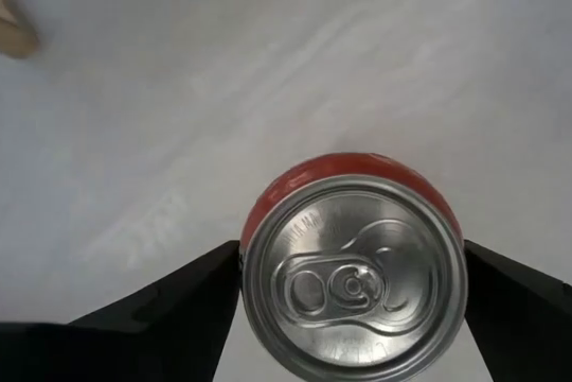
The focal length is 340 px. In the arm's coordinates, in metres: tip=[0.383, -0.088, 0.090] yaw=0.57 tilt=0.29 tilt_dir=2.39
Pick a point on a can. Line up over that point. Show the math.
Can: pixel (355, 270)
Spot straight below the gripper: (342, 254)
Offset right in the picture ≈ 0.003 m
Offset up in the picture ≈ 0.001 m
Picture right, in the arm's axes = (cos(yaw), sin(yaw)) = (cos(0.57), sin(0.57)) = (0.842, 0.540)
Picture up, in the arm's axes = (-sin(yaw), cos(yaw)) = (-0.540, 0.842)
Move = offset right * picture right + offset up * picture up = 0.003 * (0.842, 0.540) + 0.001 * (-0.540, 0.842) = (0.002, 0.002) m
New position = tip + move = (0.383, -0.088) + (0.002, 0.002) = (0.385, -0.086) m
Distance to move = sqrt(0.002^2 + 0.002^2) = 0.003 m
Lined up before moving (within 0.02 m)? 0.003 < 0.02, so yes
